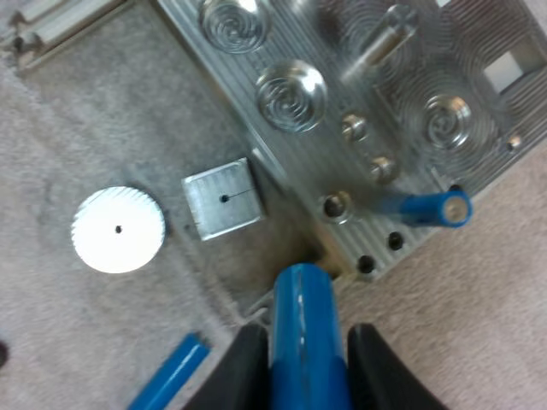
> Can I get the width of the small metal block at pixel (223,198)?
4 cm.
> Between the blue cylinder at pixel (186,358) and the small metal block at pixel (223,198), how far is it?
10 cm.
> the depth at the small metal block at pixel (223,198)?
31 cm.
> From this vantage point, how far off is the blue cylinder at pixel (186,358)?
32 cm.
